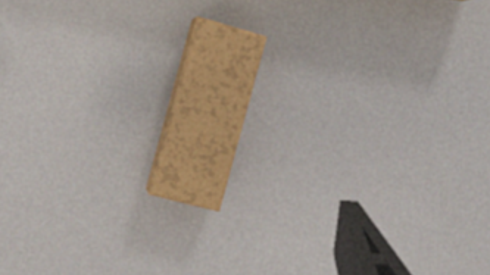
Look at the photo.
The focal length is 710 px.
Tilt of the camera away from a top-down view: 13°
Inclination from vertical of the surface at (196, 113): 90°
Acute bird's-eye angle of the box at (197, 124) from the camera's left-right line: 74°
